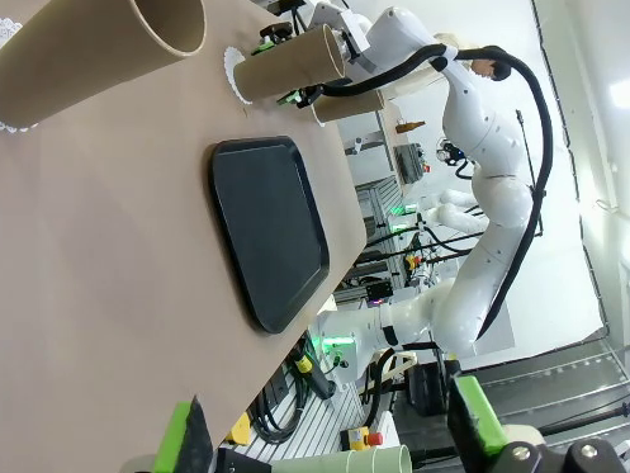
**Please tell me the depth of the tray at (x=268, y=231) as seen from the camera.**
70.6 centimeters

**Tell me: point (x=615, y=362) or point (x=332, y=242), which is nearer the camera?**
Point (x=332, y=242)

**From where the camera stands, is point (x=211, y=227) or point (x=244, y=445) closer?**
Point (x=211, y=227)

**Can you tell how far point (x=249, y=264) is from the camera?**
61.2 centimeters

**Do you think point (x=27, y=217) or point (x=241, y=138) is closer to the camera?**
Point (x=27, y=217)

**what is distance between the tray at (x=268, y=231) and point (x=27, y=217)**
44.6 centimeters

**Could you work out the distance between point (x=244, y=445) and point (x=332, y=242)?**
49.9 centimeters

